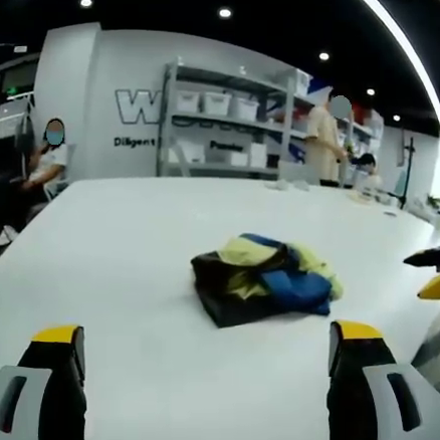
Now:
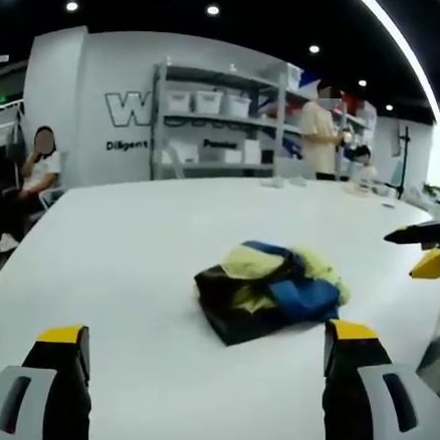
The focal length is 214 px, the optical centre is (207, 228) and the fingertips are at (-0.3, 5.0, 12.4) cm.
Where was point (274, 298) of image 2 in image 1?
[267, 287]
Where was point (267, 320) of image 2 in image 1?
[259, 307]
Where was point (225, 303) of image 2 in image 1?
[219, 288]
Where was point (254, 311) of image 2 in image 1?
[247, 298]
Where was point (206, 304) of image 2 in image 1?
[201, 287]
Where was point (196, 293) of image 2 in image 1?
[192, 277]
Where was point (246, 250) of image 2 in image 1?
[243, 241]
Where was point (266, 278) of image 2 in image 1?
[260, 267]
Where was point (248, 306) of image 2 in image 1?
[241, 293]
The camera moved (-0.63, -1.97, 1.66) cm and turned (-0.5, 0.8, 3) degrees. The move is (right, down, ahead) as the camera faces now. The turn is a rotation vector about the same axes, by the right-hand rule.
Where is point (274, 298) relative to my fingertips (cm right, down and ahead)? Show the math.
Match in image 1: (267, 287)
Lens distortion: too large to triangulate
Estimated depth ≈ 24.8 cm
Right of the camera ≈ 8.4 cm
Down from the camera ≈ 8.8 cm
Offset = (right, down, depth) − fingertips = (8.4, 8.8, 24.8) − (-0.3, 5.0, 12.4) = (8.7, 3.8, 12.4) cm
If I closed now, would that point be between the fingertips? no
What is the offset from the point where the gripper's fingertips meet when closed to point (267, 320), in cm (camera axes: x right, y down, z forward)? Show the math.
Match in image 1: (259, 307)
Lens distortion: too large to triangulate
Estimated depth ≈ 25.1 cm
Right of the camera ≈ 7.8 cm
Down from the camera ≈ 12.0 cm
Offset = (right, down, depth) − fingertips = (7.8, 12.0, 25.1) − (-0.3, 5.0, 12.4) = (8.1, 7.0, 12.7) cm
If I closed now, would that point be between the fingertips? no
